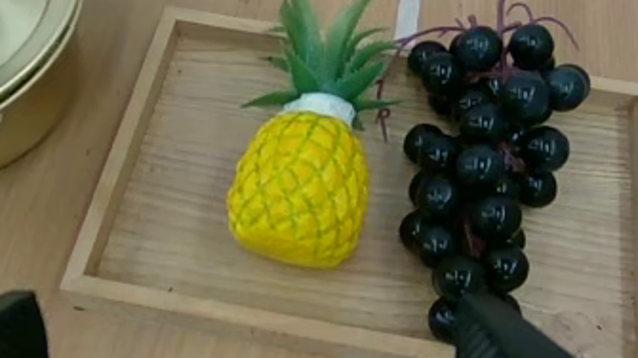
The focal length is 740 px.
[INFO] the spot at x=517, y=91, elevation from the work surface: 67 mm
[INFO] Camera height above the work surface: 338 mm
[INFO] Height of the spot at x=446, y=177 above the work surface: 48 mm
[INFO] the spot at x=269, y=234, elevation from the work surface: 55 mm
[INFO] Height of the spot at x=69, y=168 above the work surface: 0 mm
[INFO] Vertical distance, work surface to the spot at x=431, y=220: 40 mm
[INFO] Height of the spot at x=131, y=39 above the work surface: 0 mm
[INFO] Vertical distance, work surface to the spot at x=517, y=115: 61 mm
